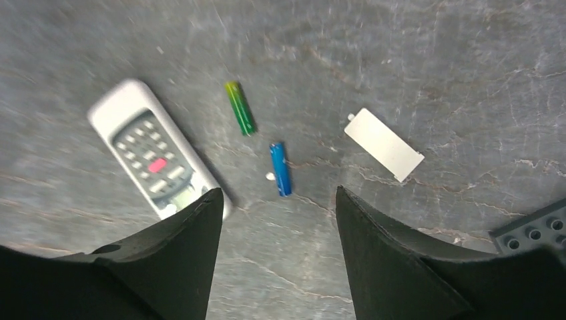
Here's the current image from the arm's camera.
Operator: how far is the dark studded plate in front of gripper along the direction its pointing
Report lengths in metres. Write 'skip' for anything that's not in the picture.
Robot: roughly 0.012 m
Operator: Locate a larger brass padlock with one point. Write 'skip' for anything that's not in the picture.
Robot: skip
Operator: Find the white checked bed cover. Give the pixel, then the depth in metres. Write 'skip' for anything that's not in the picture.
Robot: skip
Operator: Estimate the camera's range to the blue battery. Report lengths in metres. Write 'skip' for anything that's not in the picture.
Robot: roughly 0.228 m
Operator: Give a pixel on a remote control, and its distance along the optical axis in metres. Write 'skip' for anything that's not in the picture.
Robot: (155, 157), 0.226 m
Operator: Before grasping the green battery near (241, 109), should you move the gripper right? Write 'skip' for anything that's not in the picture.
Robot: no
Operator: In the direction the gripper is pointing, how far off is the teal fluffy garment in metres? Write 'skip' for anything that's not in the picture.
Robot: skip
